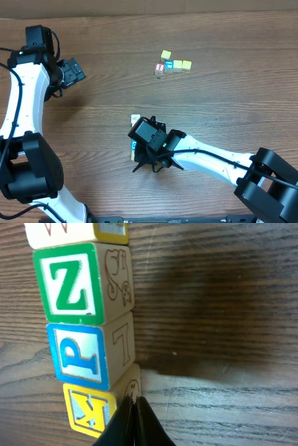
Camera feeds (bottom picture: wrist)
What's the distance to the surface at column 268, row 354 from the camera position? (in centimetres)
The depth is 9.0 cm.
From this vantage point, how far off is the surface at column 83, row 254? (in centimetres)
It's roughly 6.9 cm from the lens.
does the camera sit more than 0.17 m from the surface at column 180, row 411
no
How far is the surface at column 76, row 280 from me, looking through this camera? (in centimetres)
About 7.3 cm.
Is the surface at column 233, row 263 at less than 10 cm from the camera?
yes
